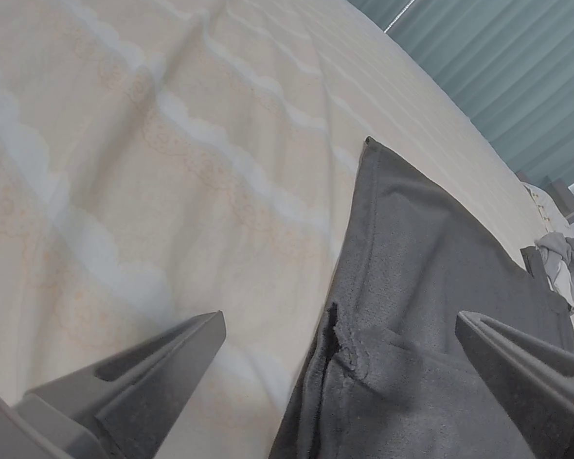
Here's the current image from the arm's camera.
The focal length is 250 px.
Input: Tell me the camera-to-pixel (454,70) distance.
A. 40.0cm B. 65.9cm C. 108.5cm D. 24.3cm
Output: C. 108.5cm
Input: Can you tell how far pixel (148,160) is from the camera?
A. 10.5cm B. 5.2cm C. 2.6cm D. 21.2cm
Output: A. 10.5cm
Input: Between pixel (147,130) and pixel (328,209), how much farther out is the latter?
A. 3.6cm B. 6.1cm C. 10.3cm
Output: A. 3.6cm
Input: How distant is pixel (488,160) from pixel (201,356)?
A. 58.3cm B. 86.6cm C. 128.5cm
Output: B. 86.6cm
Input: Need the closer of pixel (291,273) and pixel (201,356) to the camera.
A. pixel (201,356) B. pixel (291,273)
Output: A. pixel (201,356)
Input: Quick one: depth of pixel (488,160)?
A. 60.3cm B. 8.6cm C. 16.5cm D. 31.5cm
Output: A. 60.3cm
